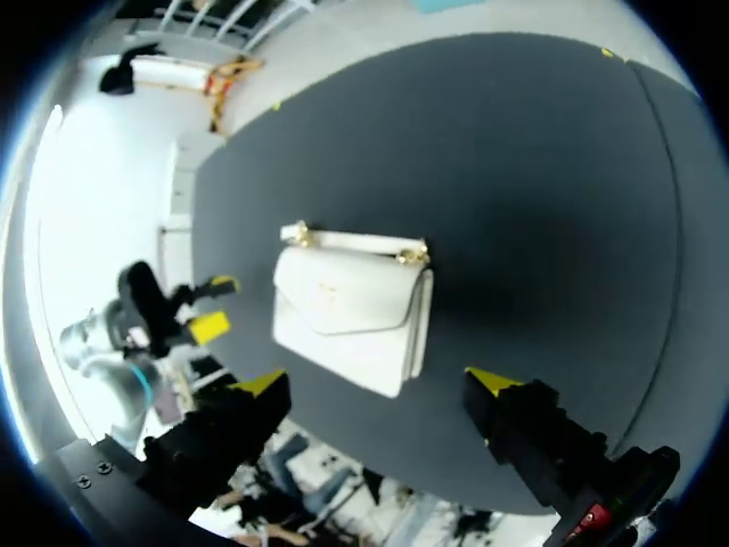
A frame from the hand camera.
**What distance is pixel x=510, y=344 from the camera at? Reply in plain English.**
Measured from the camera, pixel x=510, y=344 is 21.4 cm away.

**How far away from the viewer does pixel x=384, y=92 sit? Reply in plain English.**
Looking through the camera, pixel x=384, y=92 is about 24.8 cm away.

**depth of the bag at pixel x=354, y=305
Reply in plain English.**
From the viewpoint of this photo, the bag at pixel x=354, y=305 is 24.0 cm away.

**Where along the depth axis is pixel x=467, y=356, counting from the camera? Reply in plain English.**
Pixel x=467, y=356 is at a depth of 24.1 cm.

